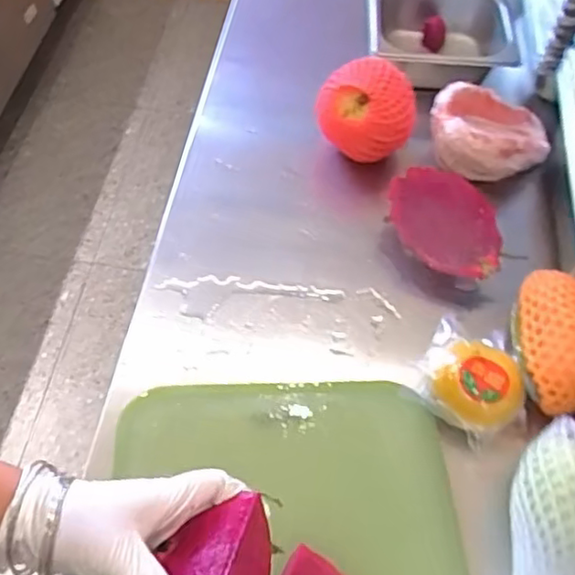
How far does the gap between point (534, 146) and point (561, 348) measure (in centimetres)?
23.5

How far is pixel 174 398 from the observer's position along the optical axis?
574 millimetres

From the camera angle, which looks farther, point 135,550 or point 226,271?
point 226,271

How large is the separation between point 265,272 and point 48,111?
1.35m

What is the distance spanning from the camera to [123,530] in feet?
1.25

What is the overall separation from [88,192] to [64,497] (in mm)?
1371

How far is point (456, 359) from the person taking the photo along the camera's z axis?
543mm

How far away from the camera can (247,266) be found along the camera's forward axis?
648mm

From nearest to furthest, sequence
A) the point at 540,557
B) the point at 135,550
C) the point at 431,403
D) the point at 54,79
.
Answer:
the point at 135,550, the point at 540,557, the point at 431,403, the point at 54,79

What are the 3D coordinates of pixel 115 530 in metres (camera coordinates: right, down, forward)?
(-0.100, 0.141, 0.381)

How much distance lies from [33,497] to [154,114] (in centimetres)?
150.6

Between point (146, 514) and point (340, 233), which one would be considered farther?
point (340, 233)

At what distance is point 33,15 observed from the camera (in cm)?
159.9

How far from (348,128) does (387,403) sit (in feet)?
0.91

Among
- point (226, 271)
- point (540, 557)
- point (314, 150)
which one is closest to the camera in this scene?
point (540, 557)

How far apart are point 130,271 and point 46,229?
0.768 feet

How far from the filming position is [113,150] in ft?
5.71

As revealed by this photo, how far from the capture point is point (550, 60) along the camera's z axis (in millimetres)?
682

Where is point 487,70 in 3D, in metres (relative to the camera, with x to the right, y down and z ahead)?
(0.223, -0.243, 0.735)

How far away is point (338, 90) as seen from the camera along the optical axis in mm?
665

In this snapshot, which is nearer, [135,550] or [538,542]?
[135,550]

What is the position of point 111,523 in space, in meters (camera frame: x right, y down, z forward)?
(-0.103, 0.138, 0.385)

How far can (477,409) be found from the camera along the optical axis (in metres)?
0.53
